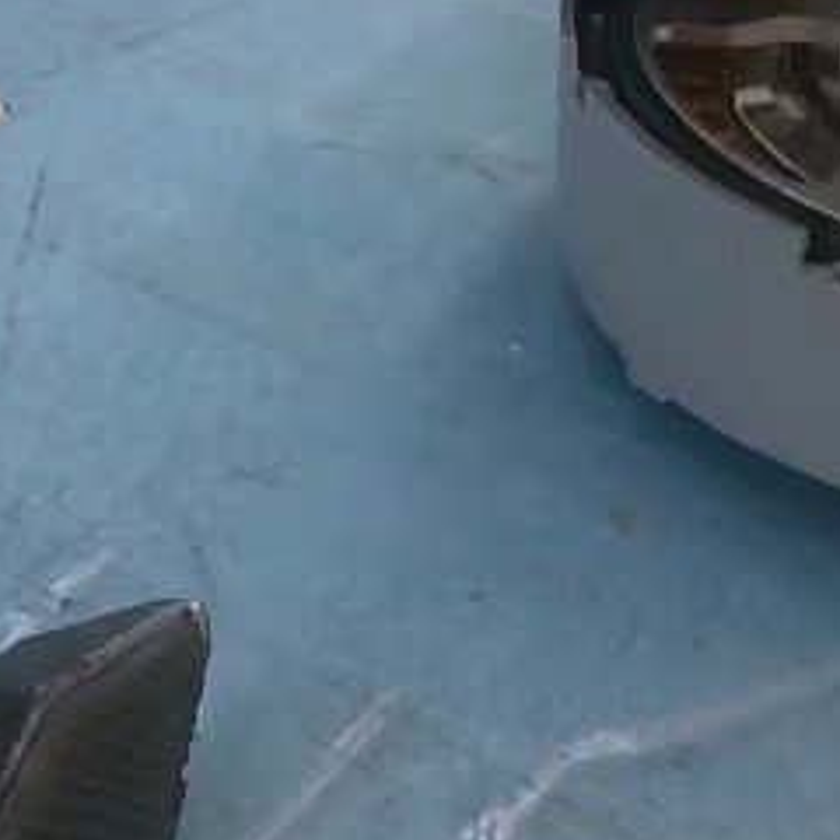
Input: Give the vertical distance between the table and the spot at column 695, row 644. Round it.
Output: around 0.00 meters
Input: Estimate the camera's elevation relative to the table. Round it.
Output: around 0.10 meters
